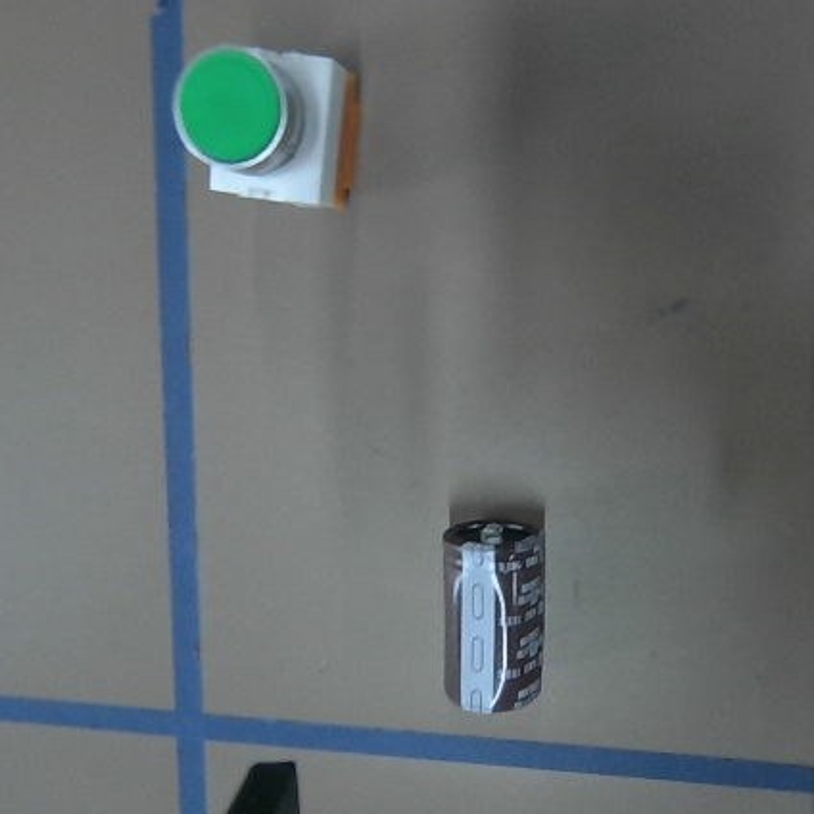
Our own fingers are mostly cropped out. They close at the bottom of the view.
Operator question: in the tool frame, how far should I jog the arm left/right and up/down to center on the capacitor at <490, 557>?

left 1.0 centimeters; up 2.1 centimeters

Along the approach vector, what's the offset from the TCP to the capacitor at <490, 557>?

9.3 centimeters

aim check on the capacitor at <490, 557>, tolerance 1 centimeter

no

